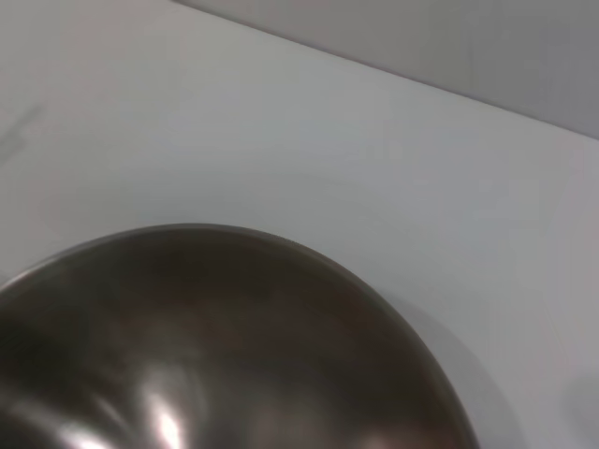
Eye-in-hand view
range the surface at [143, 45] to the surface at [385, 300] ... 28 cm
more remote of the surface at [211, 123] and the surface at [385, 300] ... the surface at [211, 123]
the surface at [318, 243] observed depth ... 32 cm
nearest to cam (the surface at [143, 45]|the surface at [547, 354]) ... the surface at [547, 354]
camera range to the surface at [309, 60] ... 41 cm
